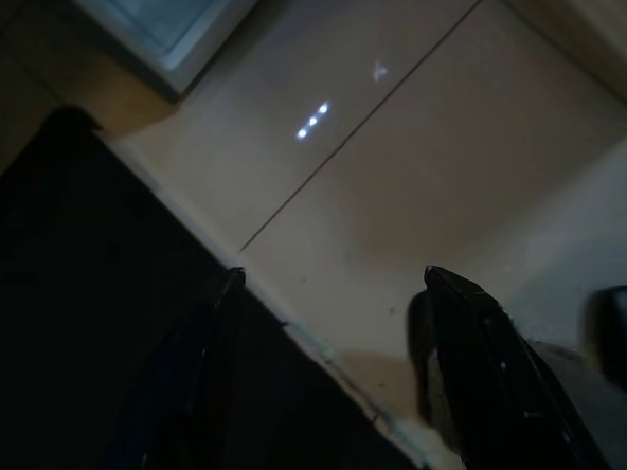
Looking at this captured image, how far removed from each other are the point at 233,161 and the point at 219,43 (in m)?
0.176

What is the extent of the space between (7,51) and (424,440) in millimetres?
1025

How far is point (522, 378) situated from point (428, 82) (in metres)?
0.663

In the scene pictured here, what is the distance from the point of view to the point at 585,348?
62.1cm

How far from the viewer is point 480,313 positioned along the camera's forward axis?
8.5cm

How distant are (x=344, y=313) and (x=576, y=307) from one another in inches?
13.38

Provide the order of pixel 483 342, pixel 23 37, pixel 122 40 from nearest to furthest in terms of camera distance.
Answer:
pixel 483 342 → pixel 122 40 → pixel 23 37

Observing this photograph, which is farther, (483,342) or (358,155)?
(358,155)

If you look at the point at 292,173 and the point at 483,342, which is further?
the point at 292,173

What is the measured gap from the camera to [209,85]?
698mm

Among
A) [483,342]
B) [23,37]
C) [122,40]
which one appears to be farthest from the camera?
[23,37]

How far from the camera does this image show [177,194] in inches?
27.34

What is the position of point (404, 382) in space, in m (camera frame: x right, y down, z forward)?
(0.138, 0.225, 0.654)

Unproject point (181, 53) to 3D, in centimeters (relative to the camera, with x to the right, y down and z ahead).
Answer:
(-18.7, -25.8, 61.2)

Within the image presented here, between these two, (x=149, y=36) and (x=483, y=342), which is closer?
(x=483, y=342)

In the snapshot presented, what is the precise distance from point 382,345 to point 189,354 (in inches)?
24.22

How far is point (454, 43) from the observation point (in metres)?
0.660

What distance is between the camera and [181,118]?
2.305 ft

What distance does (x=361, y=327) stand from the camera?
2.178 feet

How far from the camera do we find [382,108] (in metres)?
0.673

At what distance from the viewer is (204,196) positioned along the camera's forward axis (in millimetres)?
692

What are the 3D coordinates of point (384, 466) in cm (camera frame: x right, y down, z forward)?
(10.7, 34.7, 63.9)
